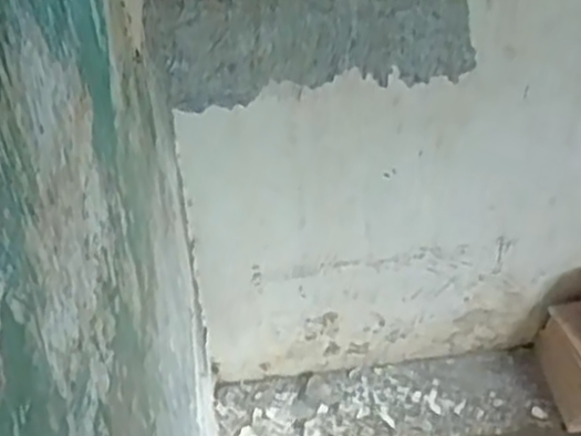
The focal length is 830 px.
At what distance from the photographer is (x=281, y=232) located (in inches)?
59.12

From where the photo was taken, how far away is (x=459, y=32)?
126.1 centimetres

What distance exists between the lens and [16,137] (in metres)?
0.417

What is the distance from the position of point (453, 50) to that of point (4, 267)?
3.362 feet

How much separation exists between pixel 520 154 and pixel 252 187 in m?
0.472

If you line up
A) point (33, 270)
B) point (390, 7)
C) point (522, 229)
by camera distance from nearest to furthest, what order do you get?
point (33, 270) < point (390, 7) < point (522, 229)

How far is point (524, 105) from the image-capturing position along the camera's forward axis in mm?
1389

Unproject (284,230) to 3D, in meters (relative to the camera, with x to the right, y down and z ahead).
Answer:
(-0.010, 0.022, 1.496)

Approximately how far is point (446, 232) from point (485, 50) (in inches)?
15.66

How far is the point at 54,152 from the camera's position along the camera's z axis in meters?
0.499

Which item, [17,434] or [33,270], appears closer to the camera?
[17,434]

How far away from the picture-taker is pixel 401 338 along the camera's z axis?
5.708ft

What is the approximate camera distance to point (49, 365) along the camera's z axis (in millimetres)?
435

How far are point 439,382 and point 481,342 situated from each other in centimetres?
12.7

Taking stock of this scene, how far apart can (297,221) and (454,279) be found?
1.193ft

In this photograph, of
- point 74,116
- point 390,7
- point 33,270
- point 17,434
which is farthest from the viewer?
point 390,7

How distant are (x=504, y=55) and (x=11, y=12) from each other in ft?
3.292

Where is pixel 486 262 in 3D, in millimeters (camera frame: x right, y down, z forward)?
(376, 85, 1630)

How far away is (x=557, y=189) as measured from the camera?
152.6 cm

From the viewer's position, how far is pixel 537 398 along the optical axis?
1707 millimetres

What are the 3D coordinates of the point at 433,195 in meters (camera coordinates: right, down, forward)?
(0.257, -0.042, 1.512)

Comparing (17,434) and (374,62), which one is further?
(374,62)

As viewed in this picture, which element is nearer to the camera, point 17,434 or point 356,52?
point 17,434
